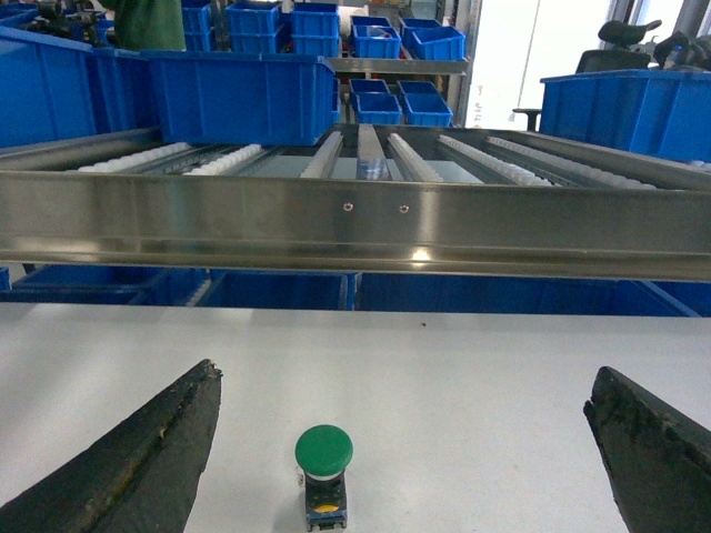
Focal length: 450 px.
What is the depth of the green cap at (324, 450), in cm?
29.7
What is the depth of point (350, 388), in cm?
43.4
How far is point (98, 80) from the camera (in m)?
0.82
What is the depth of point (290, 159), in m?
0.90
